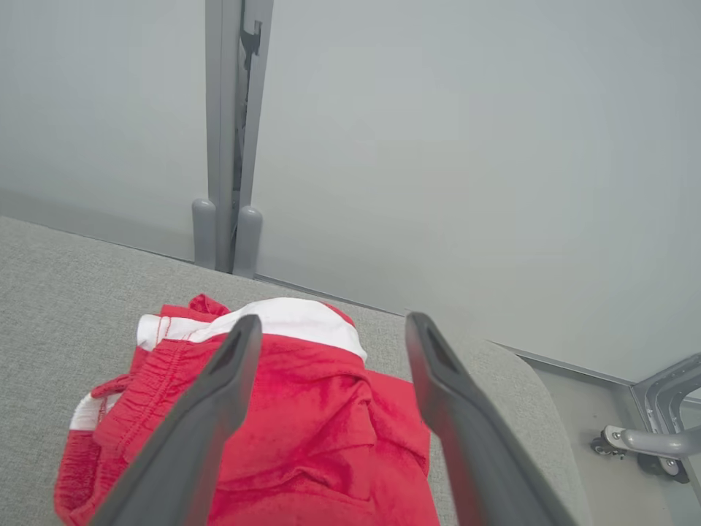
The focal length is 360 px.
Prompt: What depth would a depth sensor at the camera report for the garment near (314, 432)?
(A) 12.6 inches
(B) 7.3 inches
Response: (B)

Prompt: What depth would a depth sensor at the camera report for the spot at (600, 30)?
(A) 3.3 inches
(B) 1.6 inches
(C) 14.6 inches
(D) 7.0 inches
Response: (C)

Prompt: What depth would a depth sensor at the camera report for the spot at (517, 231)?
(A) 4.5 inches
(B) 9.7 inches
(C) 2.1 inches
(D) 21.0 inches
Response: (D)

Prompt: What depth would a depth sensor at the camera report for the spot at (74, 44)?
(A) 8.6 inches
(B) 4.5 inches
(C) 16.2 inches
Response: (C)

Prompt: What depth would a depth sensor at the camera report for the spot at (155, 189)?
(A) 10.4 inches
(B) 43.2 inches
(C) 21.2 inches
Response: (C)

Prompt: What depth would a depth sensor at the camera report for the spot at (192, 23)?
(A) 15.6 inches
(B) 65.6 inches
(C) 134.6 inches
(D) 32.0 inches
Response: (A)

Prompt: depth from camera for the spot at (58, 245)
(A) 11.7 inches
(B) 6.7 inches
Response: (A)

